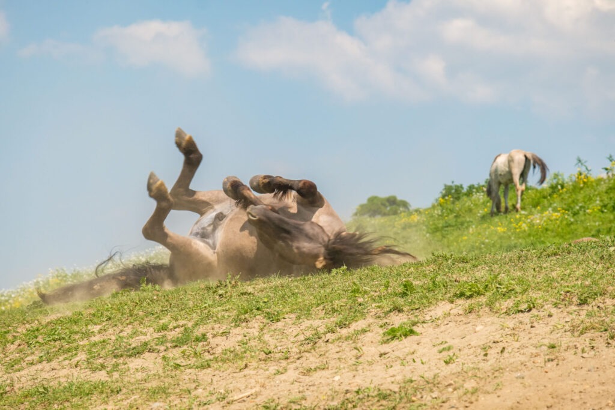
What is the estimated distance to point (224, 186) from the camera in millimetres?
17562

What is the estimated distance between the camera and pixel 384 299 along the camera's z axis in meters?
10.6

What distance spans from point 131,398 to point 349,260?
7.86m

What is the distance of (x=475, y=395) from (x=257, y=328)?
3.94 m

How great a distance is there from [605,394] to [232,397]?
2429 millimetres

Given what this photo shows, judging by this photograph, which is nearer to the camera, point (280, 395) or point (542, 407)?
point (542, 407)

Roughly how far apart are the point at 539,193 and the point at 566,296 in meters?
25.4

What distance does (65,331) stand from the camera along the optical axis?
1223 cm

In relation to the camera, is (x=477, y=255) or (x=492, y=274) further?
(x=477, y=255)

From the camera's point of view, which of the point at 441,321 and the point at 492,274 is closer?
the point at 441,321

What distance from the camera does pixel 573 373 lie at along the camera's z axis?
22.3 feet

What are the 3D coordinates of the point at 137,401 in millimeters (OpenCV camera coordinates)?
(-1093, 1265, 8219)

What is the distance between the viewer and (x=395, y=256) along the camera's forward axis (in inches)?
682

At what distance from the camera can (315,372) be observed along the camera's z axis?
8211 millimetres

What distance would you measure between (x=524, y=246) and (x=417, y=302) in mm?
11866

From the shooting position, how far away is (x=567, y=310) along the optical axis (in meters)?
8.45

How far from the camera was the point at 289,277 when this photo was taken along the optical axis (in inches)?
596

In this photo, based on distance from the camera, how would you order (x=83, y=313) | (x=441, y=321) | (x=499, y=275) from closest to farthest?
(x=441, y=321) → (x=499, y=275) → (x=83, y=313)

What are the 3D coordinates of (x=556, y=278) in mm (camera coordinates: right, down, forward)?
(1970, 580, 10094)

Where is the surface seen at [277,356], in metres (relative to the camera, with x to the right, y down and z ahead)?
(-0.21, 1.07, 8.98)

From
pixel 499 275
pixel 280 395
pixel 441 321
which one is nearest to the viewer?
pixel 280 395

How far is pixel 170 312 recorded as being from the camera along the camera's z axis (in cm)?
1216

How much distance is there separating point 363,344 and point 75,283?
30.7 ft
